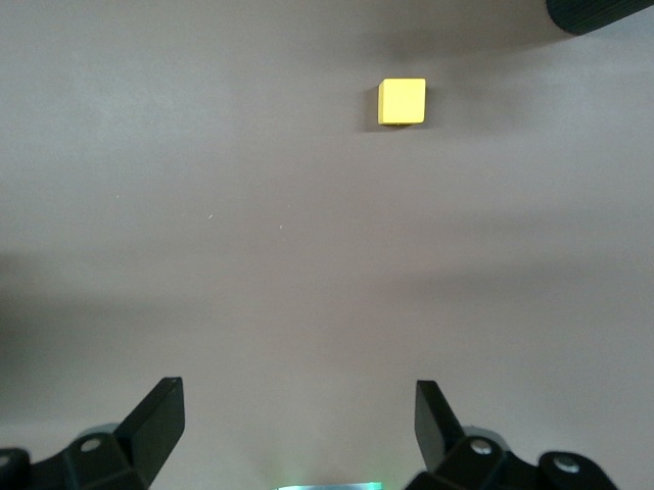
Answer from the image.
[INFO] closest to lens, point [513, 64] or point [88, 405]: point [513, 64]
[INFO] point [78, 364] camera range: 60.9 cm
[INFO] point [125, 20] camera range: 49.6 cm
[INFO] point [21, 222] camera distance: 55.7 cm
[INFO] straight-line distance point [78, 364] to point [190, 111]: 42.7 cm
[INFO] point [2, 173] depth: 54.1 cm
[INFO] point [88, 405] → point [513, 64] length: 80.2 cm
